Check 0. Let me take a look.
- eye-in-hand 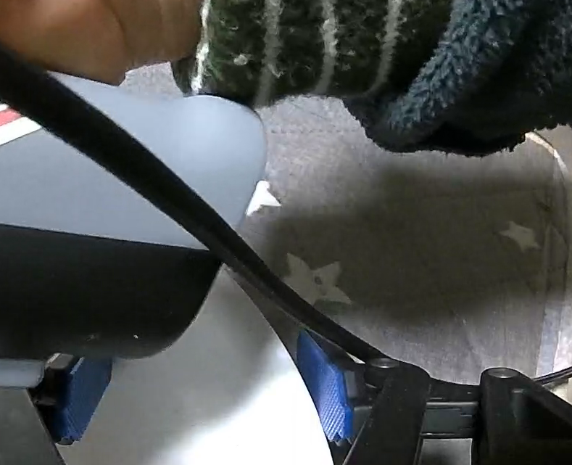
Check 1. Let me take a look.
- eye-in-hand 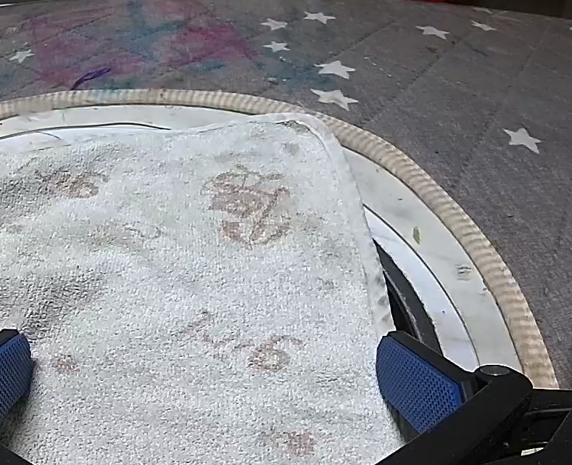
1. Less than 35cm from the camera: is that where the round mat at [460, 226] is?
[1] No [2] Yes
2
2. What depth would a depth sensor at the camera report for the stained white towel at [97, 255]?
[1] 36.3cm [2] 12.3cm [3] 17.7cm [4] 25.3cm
3
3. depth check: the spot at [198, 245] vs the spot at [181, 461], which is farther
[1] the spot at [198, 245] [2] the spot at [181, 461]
1
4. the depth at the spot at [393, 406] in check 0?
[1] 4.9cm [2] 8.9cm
2
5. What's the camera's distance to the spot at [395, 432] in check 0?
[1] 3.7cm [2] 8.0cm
2
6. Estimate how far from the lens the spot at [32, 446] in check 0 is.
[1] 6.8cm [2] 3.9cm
1
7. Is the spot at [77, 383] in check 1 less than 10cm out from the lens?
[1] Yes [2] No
2
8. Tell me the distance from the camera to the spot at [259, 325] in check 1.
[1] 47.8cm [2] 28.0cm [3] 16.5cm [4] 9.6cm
3
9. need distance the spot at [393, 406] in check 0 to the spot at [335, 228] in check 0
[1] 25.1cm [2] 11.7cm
2
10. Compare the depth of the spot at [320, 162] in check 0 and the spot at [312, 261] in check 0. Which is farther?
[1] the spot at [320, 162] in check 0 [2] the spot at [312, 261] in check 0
1
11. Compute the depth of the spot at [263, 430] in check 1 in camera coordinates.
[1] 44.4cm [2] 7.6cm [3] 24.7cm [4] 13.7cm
4
